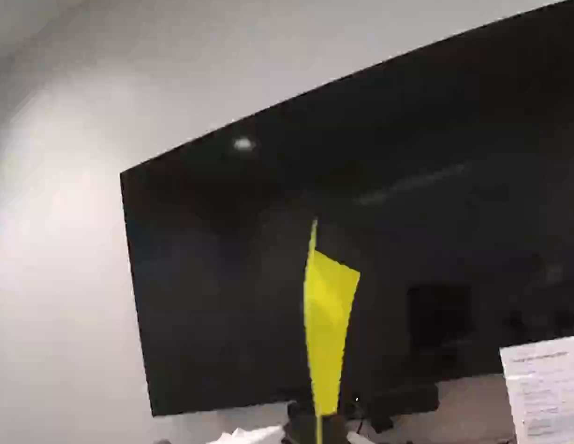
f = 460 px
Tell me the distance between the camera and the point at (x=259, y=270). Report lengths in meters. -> 1.48 meters
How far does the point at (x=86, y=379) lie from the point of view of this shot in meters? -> 1.94 meters
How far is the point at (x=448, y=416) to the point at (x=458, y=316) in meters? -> 0.33 meters
